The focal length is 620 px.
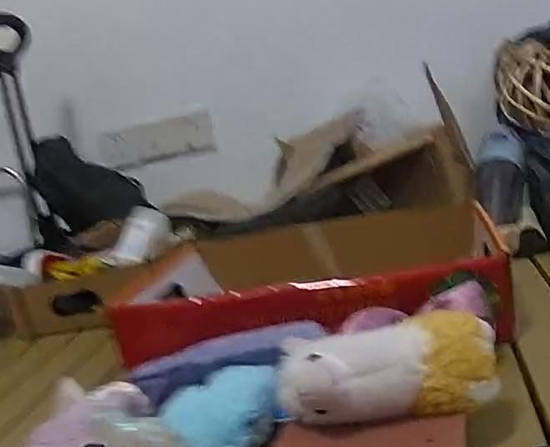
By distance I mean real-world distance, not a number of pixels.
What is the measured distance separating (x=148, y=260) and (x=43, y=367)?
0.171m

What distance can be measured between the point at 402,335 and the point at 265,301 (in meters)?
0.177

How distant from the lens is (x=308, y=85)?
4.025ft

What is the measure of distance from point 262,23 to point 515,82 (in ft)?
1.671

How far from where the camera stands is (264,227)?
76.8 cm

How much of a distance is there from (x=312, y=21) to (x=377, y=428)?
1.032 m

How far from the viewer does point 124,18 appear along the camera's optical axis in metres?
1.270

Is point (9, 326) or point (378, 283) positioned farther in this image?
point (9, 326)

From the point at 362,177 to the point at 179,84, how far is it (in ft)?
1.865

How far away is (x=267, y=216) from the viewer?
77.8cm

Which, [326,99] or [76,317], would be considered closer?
[76,317]

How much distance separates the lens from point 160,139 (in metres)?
1.306

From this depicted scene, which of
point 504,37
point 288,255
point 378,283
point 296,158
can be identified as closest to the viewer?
point 378,283

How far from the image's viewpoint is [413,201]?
2.769 feet

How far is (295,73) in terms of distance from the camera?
122.6 cm

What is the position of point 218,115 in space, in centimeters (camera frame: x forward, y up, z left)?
(127.4, 22.5, 11.8)

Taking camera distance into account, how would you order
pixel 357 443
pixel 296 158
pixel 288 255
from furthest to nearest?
pixel 296 158 → pixel 288 255 → pixel 357 443

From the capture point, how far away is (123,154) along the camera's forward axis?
132.8cm

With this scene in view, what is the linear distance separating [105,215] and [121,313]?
2.044 feet

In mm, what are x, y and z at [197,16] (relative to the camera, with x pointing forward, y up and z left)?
(1242, 433, 165)

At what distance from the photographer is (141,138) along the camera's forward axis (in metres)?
1.315

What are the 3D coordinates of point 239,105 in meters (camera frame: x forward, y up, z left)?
(1.260, 0.243, 0.073)

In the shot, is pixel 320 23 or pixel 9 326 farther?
pixel 320 23
